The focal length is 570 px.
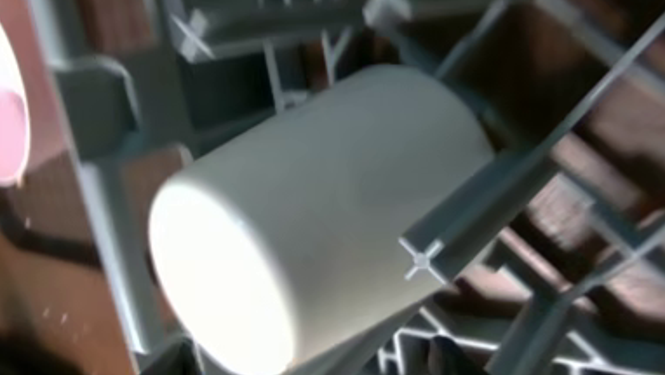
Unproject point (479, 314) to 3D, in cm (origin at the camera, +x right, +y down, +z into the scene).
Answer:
(5.6, 4.9, 22.2)

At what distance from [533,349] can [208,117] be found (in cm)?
13.4

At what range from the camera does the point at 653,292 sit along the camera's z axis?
0.596 ft

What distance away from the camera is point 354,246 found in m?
0.14

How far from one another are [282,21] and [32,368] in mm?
500

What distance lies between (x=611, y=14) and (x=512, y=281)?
0.10 m

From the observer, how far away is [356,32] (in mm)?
202

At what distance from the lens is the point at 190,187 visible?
135mm

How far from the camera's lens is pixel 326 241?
0.13m

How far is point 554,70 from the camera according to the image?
176 millimetres

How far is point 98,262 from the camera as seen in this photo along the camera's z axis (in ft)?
1.20

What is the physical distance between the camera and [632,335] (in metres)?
0.19

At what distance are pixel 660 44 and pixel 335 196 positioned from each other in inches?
3.81

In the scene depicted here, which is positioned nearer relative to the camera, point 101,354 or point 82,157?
point 82,157

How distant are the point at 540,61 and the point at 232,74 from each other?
0.11 m

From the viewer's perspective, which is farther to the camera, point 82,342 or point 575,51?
point 82,342

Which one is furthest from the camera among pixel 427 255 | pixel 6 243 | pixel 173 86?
pixel 6 243

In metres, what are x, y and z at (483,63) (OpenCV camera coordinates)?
(0.049, -0.040, 0.187)

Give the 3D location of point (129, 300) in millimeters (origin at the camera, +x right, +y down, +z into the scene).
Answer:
(-67, 37, 183)

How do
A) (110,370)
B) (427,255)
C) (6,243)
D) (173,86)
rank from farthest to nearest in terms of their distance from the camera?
(6,243)
(110,370)
(173,86)
(427,255)

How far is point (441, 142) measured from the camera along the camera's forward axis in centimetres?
15.8

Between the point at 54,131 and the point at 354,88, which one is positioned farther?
the point at 54,131
